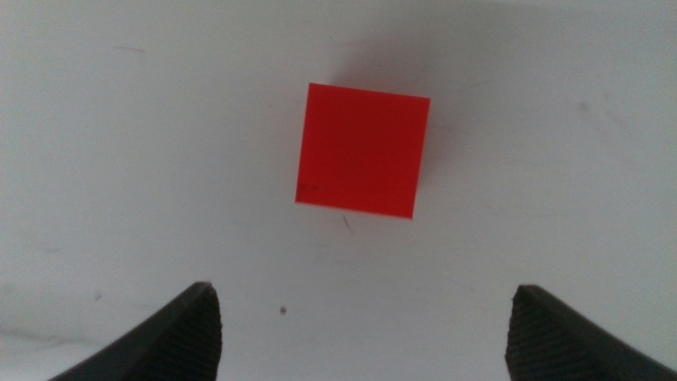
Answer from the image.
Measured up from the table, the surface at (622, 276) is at 0.0 cm.
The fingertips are 12.7 cm off the table.
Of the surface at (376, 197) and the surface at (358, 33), the surface at (358, 33) is lower.
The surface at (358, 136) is 4.9 cm above the table.
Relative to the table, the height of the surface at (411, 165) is 4.9 cm.
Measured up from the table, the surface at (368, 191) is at 4.9 cm.
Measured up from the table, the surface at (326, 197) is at 4.8 cm.
